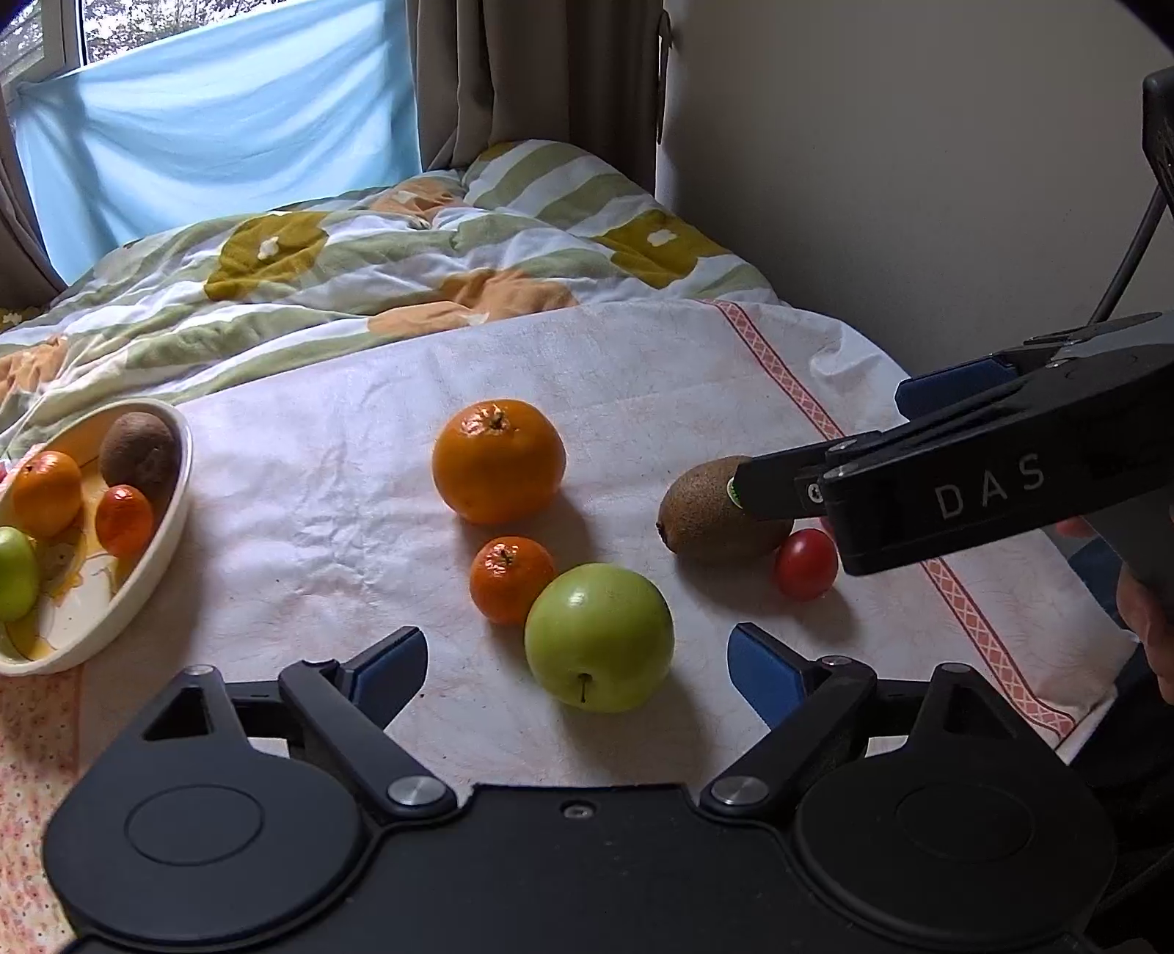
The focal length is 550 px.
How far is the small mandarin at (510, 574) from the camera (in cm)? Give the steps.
True size ≈ 3.7 cm
Edge pixels: (483, 615), (533, 540)
Size in the image = √((533 − 483)² + (615 − 540)²) = 90 px
Depth = focal length × true size ÷ size in the image = 550 × 3.7 ÷ 90 = 22.6 cm
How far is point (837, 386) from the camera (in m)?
0.336
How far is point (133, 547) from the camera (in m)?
0.213
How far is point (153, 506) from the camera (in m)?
0.238
